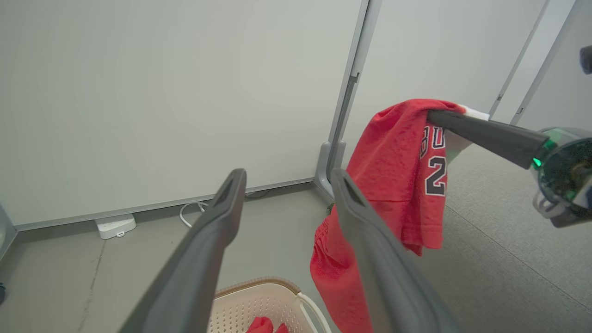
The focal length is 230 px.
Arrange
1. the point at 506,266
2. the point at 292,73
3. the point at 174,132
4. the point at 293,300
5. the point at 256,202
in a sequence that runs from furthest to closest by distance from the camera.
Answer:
1. the point at 256,202
2. the point at 292,73
3. the point at 174,132
4. the point at 293,300
5. the point at 506,266

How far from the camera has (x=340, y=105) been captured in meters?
0.82

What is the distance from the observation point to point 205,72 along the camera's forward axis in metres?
0.57

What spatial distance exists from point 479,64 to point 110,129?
4.781 feet

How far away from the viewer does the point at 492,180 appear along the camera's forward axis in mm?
492

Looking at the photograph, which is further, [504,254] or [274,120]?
[274,120]

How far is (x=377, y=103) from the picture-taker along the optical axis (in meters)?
0.90

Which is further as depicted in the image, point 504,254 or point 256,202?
point 256,202

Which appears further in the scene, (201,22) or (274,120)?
(274,120)

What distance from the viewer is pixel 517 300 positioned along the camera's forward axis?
12.49 inches

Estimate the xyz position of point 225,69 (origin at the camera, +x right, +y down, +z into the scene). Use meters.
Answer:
(-0.186, -0.235, 0.586)

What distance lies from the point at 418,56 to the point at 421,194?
889 mm

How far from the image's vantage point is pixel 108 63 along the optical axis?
472 millimetres

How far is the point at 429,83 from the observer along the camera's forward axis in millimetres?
960

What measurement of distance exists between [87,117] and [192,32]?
31.0 cm

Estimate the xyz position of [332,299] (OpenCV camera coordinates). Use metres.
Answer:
(0.035, 0.138, 0.219)

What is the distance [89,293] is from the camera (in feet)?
1.63

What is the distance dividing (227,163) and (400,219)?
0.62m

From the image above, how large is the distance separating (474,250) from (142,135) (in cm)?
75.7

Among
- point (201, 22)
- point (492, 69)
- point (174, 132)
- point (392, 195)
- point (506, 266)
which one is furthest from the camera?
point (492, 69)

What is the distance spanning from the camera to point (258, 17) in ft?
1.85

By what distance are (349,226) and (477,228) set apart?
1.446 feet

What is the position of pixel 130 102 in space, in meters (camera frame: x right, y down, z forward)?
(-0.394, -0.134, 0.526)
